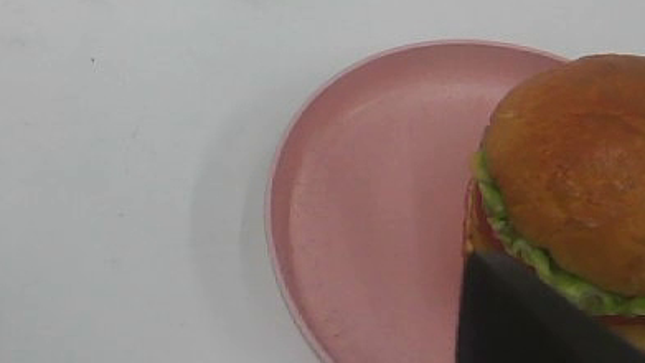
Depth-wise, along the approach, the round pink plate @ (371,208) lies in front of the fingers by 239 millimetres.
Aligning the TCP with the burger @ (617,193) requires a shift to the right.
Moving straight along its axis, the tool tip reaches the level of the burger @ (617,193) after 148 millimetres.
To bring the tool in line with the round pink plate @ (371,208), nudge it right.
